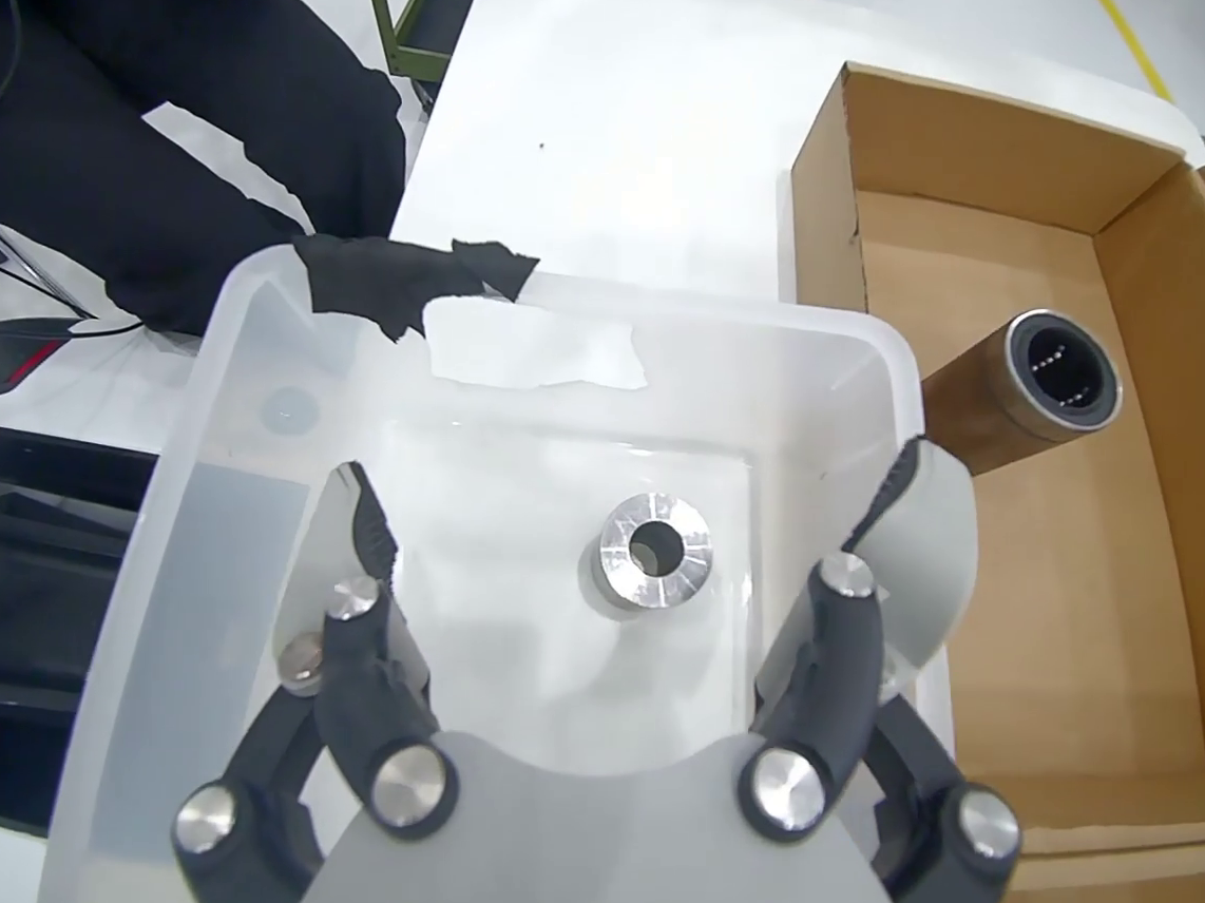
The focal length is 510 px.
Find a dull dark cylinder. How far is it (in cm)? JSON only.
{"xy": [1020, 392], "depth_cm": 17.3}
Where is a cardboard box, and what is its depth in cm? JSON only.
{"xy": [1132, 648], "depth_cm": 21.4}
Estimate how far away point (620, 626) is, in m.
0.205
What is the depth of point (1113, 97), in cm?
36.2
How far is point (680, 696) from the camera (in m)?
0.198
